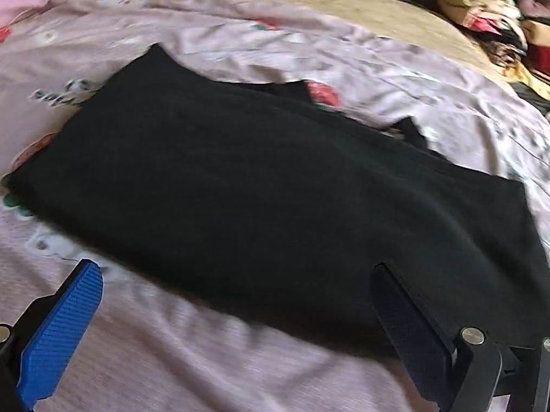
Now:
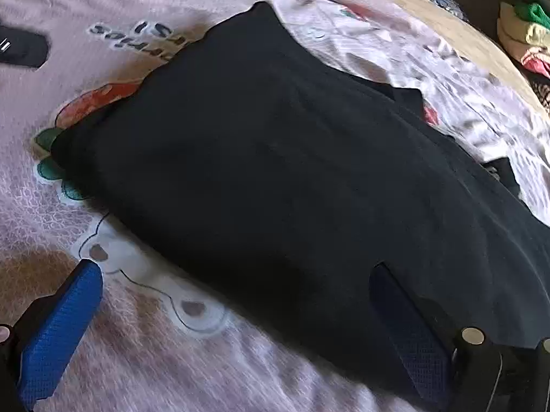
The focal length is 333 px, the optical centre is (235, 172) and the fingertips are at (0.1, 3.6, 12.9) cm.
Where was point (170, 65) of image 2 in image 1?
[78, 113]
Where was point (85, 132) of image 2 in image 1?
[25, 169]
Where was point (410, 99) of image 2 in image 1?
[297, 89]
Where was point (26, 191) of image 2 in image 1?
out of view
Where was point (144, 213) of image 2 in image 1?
[74, 218]
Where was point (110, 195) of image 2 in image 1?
[49, 209]
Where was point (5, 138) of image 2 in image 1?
out of view
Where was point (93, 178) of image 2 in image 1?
[37, 200]
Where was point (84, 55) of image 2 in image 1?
[29, 117]
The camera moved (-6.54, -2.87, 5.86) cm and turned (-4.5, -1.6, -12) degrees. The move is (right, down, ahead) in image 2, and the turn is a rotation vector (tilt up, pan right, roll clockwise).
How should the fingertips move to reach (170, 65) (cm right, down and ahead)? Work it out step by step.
Match in image 1: (78, 113)
Lens distortion: too large to triangulate
Estimated depth ≈ 17.4 cm
Right of the camera ≈ -3.6 cm
Down from the camera ≈ -5.9 cm
From the fingertips = (right, down, depth) − fingertips = (-3.6, -5.9, 17.4) − (0.1, 3.6, 12.9) = (-3.7, -9.5, 4.5) cm
Between the fingers? no
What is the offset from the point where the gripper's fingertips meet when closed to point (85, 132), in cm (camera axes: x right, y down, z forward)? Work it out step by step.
Match in image 1: (25, 169)
Lens distortion: too large to triangulate
Estimated depth ≈ 13.9 cm
Right of the camera ≈ -6.8 cm
Down from the camera ≈ -1.8 cm
From the fingertips = (right, down, depth) − fingertips = (-6.8, -1.8, 13.9) − (0.1, 3.6, 12.9) = (-6.9, -5.4, 1.0) cm
Between the fingers? no
